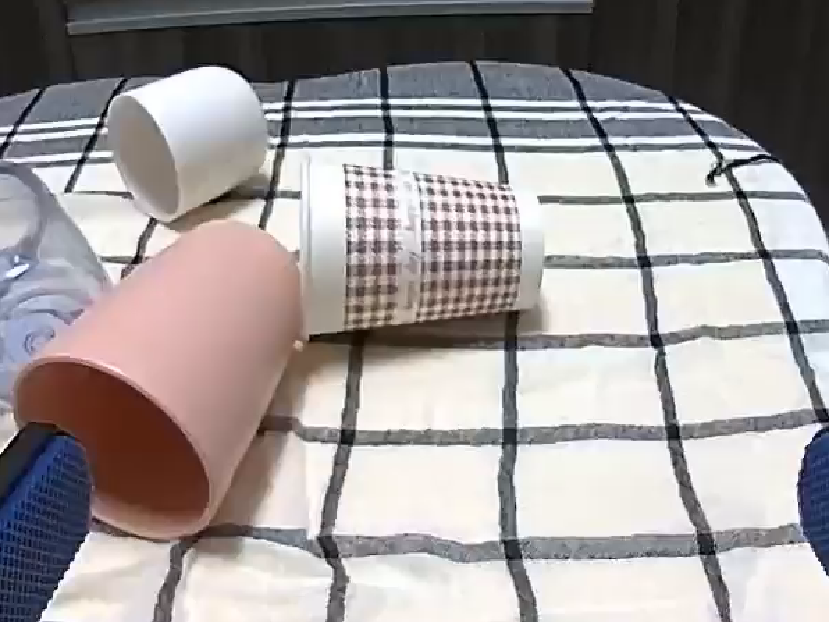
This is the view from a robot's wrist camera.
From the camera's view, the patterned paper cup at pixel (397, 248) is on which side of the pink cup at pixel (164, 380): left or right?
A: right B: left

A

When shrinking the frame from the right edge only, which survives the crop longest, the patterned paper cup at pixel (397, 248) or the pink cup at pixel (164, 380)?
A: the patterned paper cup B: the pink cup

B

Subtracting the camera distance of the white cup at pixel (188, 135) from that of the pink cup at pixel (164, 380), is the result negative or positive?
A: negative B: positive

A

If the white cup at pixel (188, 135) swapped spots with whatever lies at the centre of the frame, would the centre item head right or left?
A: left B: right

A

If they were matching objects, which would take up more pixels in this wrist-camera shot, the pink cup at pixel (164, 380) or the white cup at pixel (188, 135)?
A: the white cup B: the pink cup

B

